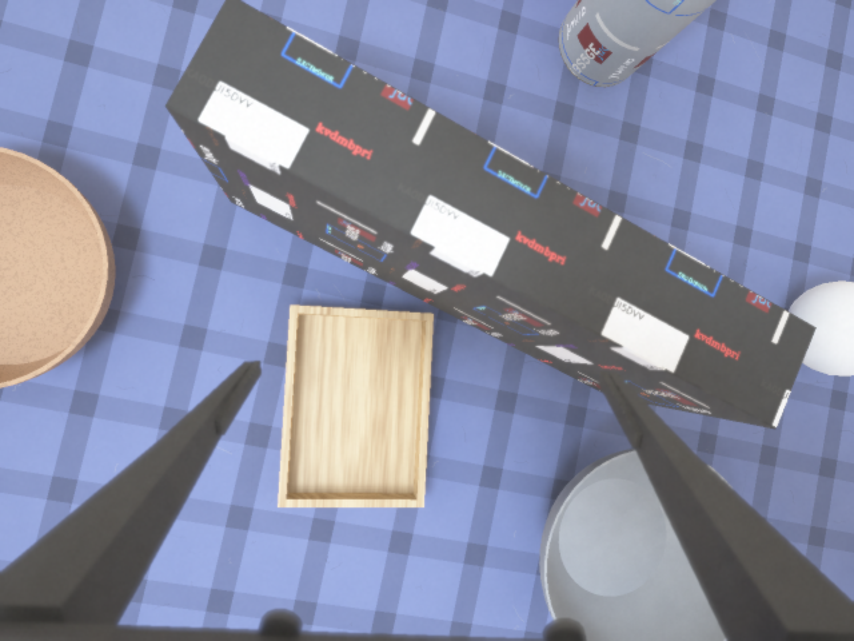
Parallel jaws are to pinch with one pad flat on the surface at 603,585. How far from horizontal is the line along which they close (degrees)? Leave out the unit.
90
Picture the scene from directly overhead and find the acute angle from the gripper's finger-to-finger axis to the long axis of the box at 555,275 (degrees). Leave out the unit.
25
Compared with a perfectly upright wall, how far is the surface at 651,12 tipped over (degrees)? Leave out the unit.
0
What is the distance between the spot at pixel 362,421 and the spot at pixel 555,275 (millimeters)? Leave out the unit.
156
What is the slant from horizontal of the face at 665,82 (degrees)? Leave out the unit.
0
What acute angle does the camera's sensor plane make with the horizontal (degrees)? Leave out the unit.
10
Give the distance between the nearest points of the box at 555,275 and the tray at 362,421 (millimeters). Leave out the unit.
6
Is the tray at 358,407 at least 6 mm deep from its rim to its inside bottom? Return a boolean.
True
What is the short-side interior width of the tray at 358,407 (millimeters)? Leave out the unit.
68
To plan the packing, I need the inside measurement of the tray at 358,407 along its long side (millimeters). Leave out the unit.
96
